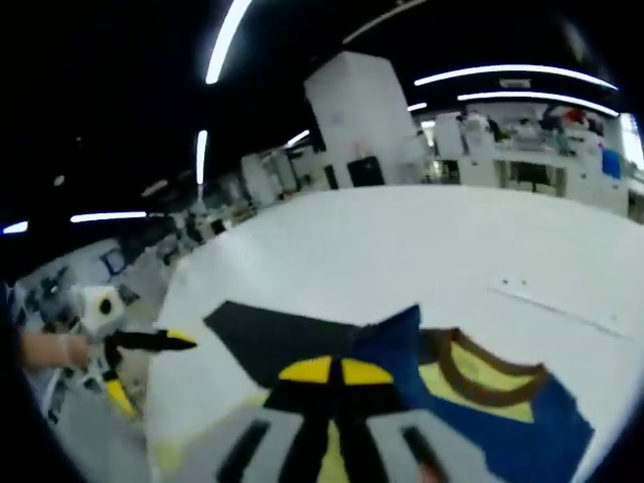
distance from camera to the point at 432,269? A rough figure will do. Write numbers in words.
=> thirty-four centimetres
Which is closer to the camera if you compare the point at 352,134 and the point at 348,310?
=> the point at 348,310
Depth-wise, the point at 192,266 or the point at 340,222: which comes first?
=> the point at 340,222
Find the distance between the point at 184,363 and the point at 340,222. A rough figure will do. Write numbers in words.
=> sixty-two centimetres
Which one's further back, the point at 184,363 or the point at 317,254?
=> the point at 317,254
